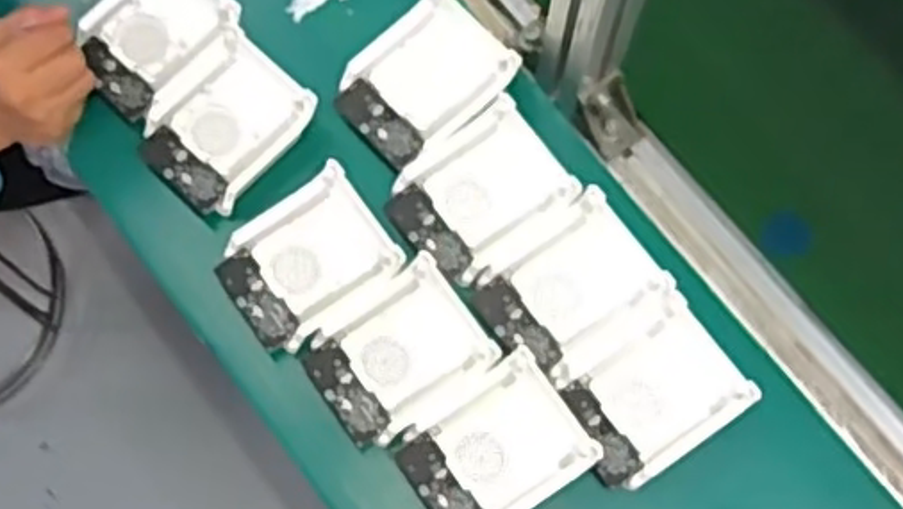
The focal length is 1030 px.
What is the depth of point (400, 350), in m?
0.67
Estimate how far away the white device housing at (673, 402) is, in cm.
68.0
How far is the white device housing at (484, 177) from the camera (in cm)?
70.0
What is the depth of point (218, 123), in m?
0.71
